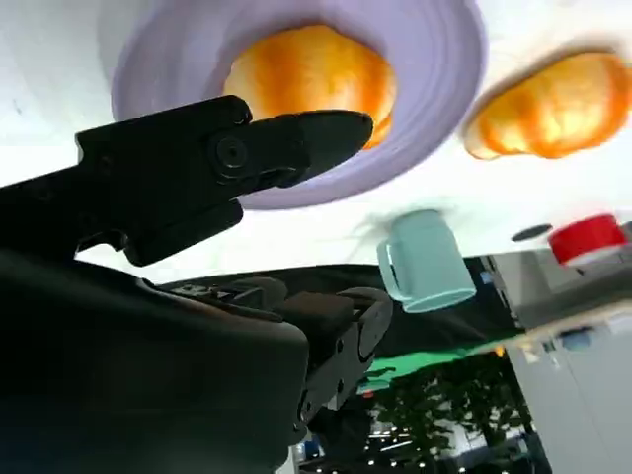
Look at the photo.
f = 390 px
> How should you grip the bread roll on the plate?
Gently, so it isn't squashed.
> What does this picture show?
It shows your black gripper over a white table with two croissant-like bread rolls, a purple plate, a pale blue-green mug and a red object.
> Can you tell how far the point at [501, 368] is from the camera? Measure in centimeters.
about 376.2cm
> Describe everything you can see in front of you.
A black gripper reaches over a white table, where a croissant-like bread roll sits on a purple plate and a similar one lies directly on the table. A pale blue-green mug and a red object are near the table's edge. Beyond the table there is a blurry background with a dark area, some green and what looks like leafy plants.
